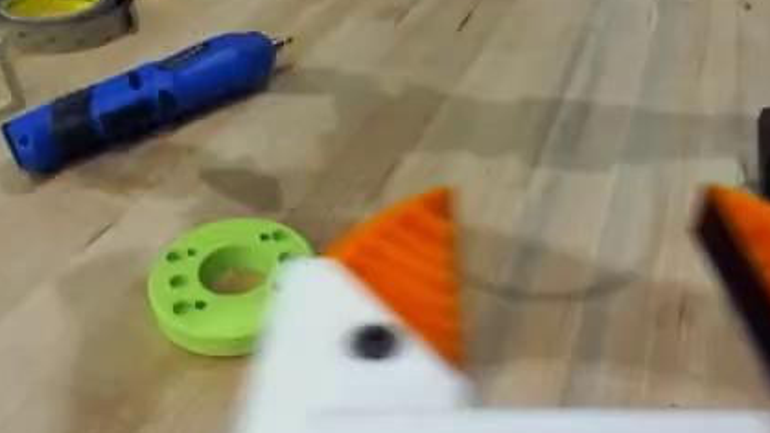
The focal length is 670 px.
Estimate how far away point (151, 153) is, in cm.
46.9
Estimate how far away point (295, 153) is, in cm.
47.9
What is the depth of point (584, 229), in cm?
43.2
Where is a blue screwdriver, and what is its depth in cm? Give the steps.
Pixel: (139, 100)
Edges: (136, 67), (160, 127)
Size in pixels = sqrt((160 - 136)^2 + (127 - 67)^2) = 65 px
Actual size: about 4.5 cm
Distance = focal length * actual size / size in pixels = 670 * 4.5 / 65 = 46.4 cm
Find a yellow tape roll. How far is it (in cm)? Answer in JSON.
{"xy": [61, 8], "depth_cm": 61.0}
